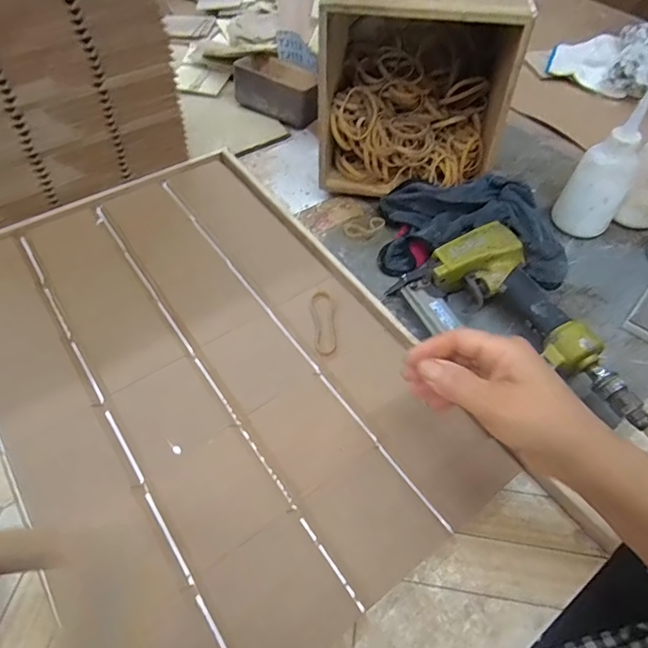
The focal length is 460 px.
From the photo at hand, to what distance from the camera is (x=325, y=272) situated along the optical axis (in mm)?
497

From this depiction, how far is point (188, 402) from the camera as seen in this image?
1.337 ft

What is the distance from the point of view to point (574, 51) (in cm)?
79.7

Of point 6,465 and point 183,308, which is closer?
point 6,465

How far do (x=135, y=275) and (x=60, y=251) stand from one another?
95mm

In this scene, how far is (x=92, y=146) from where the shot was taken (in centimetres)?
52.0

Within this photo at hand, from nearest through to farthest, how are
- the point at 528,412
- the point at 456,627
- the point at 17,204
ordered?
the point at 528,412 < the point at 456,627 < the point at 17,204

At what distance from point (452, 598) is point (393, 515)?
6.7 cm

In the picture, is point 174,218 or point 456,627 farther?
point 174,218

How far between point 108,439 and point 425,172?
0.439 meters

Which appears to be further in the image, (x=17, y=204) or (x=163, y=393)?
(x=17, y=204)

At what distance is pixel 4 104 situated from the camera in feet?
1.448

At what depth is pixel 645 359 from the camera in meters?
0.440

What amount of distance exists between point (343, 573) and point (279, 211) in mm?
386

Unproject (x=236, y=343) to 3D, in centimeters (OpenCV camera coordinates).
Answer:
(-8.5, 1.9, 45.0)

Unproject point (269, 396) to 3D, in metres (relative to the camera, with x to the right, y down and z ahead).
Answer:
(-0.049, 0.065, 0.414)

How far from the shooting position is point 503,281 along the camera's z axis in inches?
17.68

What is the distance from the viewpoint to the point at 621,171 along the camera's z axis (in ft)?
1.561

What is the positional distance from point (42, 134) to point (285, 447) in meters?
0.410

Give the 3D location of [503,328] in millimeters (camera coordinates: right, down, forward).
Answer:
(180, 5, 460)

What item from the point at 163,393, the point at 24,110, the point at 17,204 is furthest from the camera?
the point at 17,204

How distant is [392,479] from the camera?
37.3 cm
